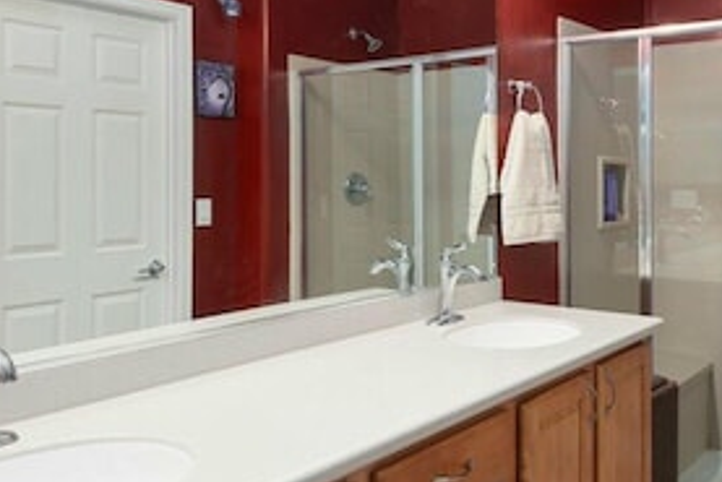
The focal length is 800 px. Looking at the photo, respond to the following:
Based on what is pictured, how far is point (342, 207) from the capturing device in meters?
2.02

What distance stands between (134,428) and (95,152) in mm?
501

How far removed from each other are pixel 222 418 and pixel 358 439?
26cm

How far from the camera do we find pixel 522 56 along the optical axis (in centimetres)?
252

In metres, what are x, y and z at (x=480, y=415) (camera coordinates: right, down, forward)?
(0.23, 0.32, 1.49)

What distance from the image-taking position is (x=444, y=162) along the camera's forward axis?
7.67 feet

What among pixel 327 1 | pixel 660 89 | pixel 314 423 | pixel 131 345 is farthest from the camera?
pixel 660 89

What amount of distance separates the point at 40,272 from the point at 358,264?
788 mm

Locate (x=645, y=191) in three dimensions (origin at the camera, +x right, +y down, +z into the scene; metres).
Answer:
(1.04, -0.18, 2.81)

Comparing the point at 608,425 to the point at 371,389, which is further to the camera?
the point at 608,425

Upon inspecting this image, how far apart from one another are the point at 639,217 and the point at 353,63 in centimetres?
136

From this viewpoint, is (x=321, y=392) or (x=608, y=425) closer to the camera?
(x=321, y=392)

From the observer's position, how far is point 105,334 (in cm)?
157

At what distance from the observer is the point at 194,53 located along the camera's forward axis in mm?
1664

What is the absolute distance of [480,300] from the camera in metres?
2.43

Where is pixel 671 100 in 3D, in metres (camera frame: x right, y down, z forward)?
(1.18, -0.53, 2.87)

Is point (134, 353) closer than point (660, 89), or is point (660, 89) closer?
point (134, 353)

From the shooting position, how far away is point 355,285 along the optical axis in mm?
2061

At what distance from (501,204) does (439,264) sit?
0.29 meters

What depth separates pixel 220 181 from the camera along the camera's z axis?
5.70 feet

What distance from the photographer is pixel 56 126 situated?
4.88ft

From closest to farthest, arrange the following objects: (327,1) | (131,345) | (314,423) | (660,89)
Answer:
1. (314,423)
2. (131,345)
3. (327,1)
4. (660,89)

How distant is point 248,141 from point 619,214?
5.29 feet
